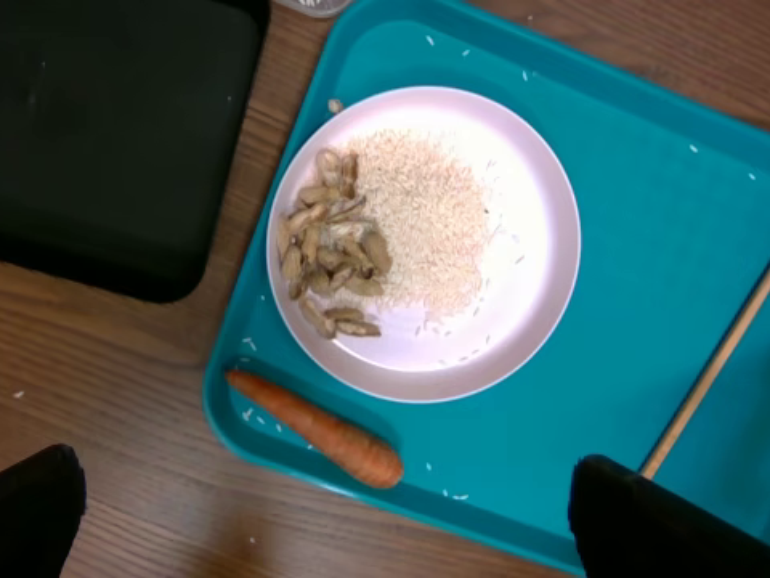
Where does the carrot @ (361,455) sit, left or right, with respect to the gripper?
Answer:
right
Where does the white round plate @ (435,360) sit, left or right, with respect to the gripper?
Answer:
right
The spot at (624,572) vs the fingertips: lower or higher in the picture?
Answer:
lower
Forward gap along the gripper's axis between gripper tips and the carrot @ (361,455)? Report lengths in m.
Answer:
about 0.17 m
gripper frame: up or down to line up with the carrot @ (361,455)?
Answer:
down
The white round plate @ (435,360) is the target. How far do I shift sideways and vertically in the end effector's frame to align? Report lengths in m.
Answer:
0.07 m right, 0.12 m down
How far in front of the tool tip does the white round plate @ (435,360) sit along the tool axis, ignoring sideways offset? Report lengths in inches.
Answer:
about 8 in
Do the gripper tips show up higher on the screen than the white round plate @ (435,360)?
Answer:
no
